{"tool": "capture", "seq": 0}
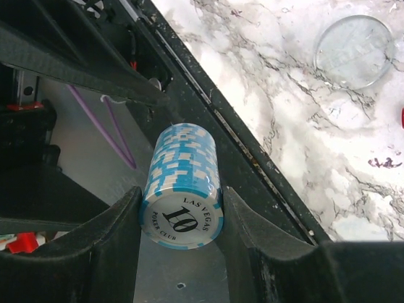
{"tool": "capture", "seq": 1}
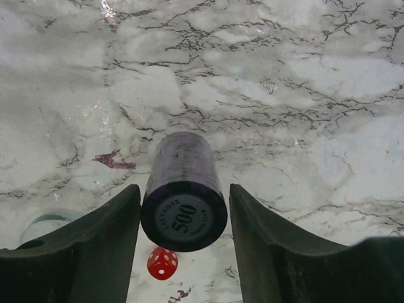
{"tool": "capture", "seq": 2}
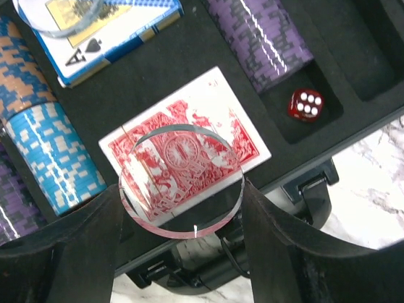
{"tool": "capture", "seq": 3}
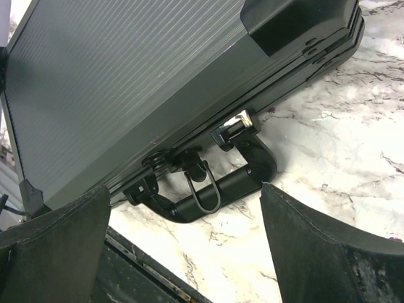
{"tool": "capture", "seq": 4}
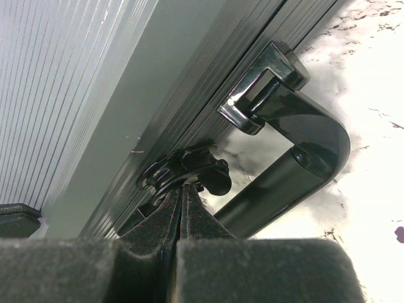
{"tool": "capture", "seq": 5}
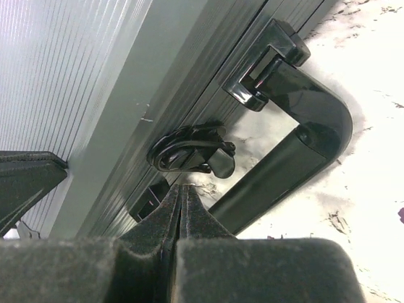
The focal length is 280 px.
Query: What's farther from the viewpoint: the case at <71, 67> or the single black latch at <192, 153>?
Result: The single black latch.
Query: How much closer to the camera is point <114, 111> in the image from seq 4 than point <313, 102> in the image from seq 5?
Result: 35 millimetres.
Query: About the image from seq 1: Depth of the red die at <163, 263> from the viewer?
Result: Approximately 205 millimetres.
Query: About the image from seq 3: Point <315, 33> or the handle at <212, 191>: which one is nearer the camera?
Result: Point <315, 33>.
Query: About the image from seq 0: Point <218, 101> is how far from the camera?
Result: Approximately 365 millimetres.
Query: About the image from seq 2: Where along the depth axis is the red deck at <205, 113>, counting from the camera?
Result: Approximately 175 millimetres.
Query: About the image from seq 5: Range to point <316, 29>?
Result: Approximately 151 millimetres.
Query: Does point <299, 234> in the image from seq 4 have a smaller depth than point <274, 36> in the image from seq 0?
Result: Yes.
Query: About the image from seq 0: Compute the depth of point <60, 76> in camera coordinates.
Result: Approximately 113 millimetres.
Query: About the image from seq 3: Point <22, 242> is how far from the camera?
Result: Approximately 75 millimetres.
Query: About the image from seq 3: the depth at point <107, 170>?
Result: Approximately 228 millimetres.
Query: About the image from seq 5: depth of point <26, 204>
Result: Approximately 140 millimetres.
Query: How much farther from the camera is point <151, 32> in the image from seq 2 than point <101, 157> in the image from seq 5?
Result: 49 millimetres.
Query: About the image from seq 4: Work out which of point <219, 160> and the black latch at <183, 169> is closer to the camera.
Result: The black latch at <183, 169>.
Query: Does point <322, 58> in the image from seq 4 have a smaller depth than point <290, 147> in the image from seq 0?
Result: Yes.
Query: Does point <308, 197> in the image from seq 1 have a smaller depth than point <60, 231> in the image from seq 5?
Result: No.
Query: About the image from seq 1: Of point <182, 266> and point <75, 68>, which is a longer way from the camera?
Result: Point <182, 266>.
